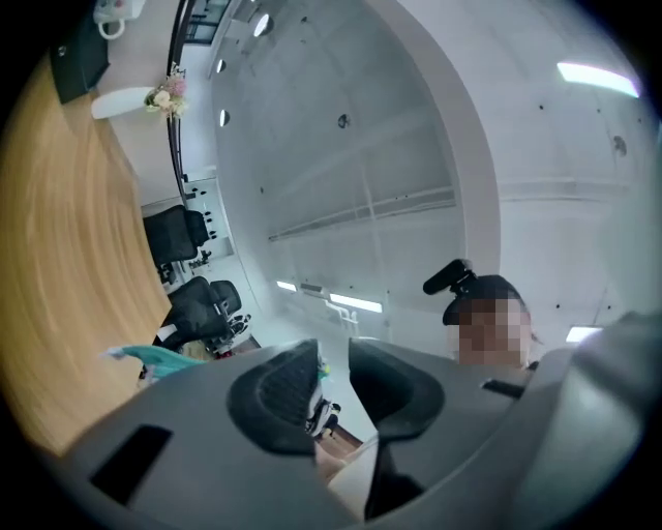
**Question:** what is distance of the point at <257, 261> to the camera
Reply in plain English.
**Answer:** The z-distance from the camera to the point at <257, 261> is 513 centimetres.

**Question:** Which of the two, the point at <322, 235> or the point at <459, 213>, is further from the camera? Reply in plain English.
**Answer:** In this photo, of the point at <322, 235> and the point at <459, 213>, the more distant one is the point at <322, 235>.

**Question:** Does the point at <254, 218> sit beyond the 1000 centimetres mark from the camera? (Y/N)
**Answer:** N

**Question:** I'm checking: the point at <239, 276> further than 200 centimetres from the camera? (Y/N)
**Answer:** Y

**Question:** Give me the depth of the point at <348, 235>. Reply in plain English.
**Answer:** Along the camera's viewing axis, the point at <348, 235> is 309 centimetres out.

**Question:** Work out how far the point at <402, 183> is from the camera's viewpoint. Reply in plain English.
**Answer:** Measured from the camera, the point at <402, 183> is 210 centimetres away.

**Question:** So how far is the point at <348, 235> from the point at <254, 218>? Reply in plain English.
**Answer:** distance from the point at <348, 235> to the point at <254, 218> is roughly 359 centimetres

